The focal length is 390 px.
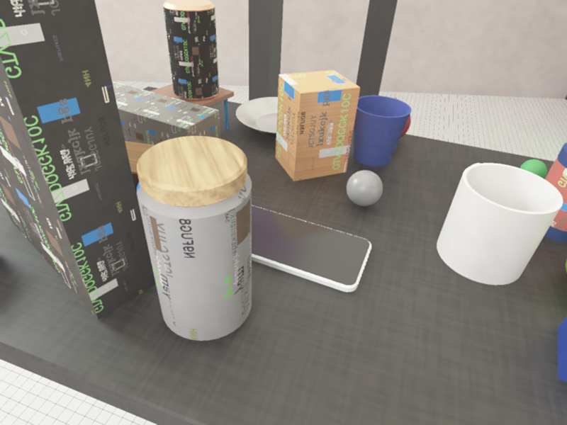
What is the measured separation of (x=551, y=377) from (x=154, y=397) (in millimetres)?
303

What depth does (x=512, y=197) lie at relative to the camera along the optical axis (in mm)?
406

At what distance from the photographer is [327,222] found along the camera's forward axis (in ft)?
1.472

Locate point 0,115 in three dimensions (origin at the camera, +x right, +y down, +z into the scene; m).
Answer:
(-0.183, -0.063, 0.253)

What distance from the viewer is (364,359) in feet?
1.019

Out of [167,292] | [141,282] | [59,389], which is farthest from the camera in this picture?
[59,389]

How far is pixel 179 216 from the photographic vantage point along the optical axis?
0.237 metres

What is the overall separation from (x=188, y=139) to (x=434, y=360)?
0.256m

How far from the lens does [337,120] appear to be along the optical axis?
484 millimetres

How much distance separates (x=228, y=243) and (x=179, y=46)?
0.360 m

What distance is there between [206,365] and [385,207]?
283mm

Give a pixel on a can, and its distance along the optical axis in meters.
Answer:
[192, 48], 0.513 meters

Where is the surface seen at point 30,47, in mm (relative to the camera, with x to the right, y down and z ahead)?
(-134, -87, 208)

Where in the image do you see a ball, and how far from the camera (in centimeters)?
[364, 188], 45.0 centimeters

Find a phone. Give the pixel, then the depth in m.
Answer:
(308, 249), 0.398 m

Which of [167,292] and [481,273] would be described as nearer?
[167,292]

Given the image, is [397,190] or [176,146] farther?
[397,190]

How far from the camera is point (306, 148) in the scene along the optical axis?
49.1cm

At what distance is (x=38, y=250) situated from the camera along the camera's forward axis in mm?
382

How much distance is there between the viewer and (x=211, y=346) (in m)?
0.314

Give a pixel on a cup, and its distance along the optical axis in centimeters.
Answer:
(378,129), 51.6 centimeters
